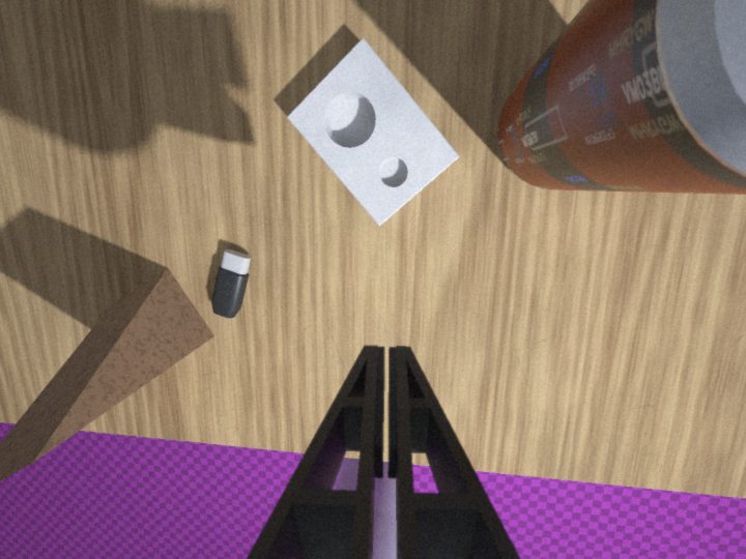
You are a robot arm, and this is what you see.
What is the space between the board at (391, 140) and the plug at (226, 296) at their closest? 0.06 metres
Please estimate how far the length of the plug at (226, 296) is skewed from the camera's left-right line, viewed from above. 72°
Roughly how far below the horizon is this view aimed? 75°
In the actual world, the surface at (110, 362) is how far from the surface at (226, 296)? 0.06 metres
